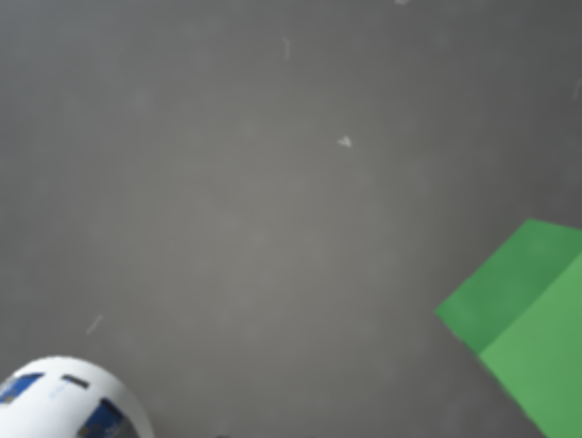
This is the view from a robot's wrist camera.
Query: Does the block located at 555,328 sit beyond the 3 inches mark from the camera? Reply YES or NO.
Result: YES.
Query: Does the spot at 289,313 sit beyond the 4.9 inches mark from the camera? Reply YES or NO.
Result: YES.
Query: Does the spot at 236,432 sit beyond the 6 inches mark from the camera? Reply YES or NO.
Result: YES.
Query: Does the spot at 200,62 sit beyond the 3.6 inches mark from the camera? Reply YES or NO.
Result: YES.
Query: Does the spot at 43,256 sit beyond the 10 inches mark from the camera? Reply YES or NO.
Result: NO.
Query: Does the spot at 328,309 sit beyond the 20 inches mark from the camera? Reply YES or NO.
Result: NO.
